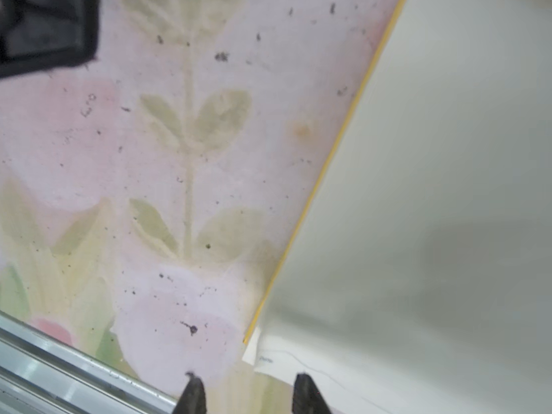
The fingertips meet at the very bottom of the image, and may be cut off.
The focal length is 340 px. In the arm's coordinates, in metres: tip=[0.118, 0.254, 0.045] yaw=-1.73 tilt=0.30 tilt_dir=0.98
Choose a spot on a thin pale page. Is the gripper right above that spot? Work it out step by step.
Thin pale page: at (513, 229)
Spot straight below the gripper: (268, 329)
Gap right in the image: about 0.065 m
Gap up in the image: about 0.046 m
Image right, in the arm's axes = (cos(yaw), sin(yaw)) = (cos(-1.73), sin(-1.73)) = (-0.159, -0.987)
Image up, in the arm's axes = (-sin(yaw), cos(yaw)) = (0.987, -0.159)
Move = gap right * image right + gap up * image up = 0.065 * (-0.159, -0.987) + 0.046 * (0.987, -0.159) = (0.035, -0.071) m
Goal = tip + move = (0.118, 0.254) + (0.035, -0.071) = (0.153, 0.183) m
Length of the move = sqrt(0.035^2 + (-0.071)^2) = 0.079 m
Lined up (within 0.02 m)? 0.079 >= 0.02, so no
